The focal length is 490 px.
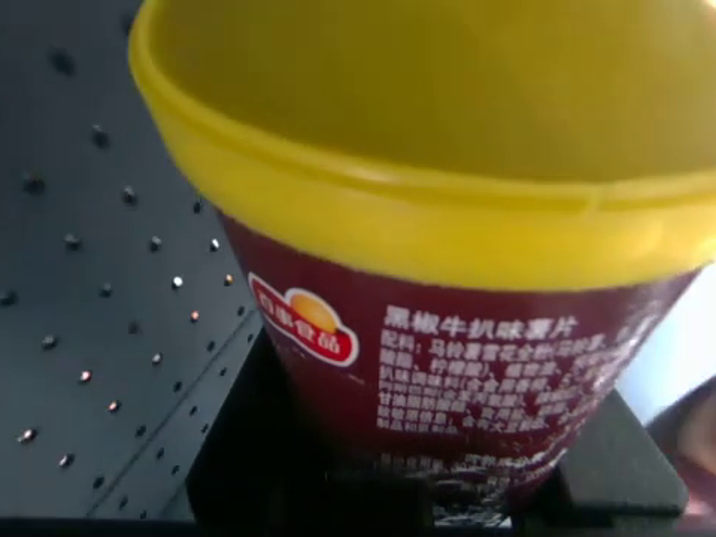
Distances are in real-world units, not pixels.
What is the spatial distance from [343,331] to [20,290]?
0.14 metres

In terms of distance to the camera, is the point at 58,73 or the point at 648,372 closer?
the point at 58,73

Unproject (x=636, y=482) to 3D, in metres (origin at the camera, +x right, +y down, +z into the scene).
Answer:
(0.037, 0.029, 0.065)

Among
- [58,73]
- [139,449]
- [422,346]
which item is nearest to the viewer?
[422,346]

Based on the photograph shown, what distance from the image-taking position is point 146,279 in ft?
0.65

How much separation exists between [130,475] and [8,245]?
0.13m

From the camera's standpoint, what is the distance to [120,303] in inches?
7.48

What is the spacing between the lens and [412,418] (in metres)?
0.05

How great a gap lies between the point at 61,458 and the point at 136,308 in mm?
62

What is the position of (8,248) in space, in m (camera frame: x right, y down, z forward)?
(-0.100, -0.006, 0.143)

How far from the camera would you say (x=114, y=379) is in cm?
20.1

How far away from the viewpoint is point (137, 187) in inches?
7.03

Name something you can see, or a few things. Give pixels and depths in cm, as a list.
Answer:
- purple can (470, 390): 4.9 cm

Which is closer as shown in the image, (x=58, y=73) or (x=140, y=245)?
(x=58, y=73)

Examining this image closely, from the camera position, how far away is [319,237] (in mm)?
39

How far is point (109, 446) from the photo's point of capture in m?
0.21

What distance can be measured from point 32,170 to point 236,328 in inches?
5.72

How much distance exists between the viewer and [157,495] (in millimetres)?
252
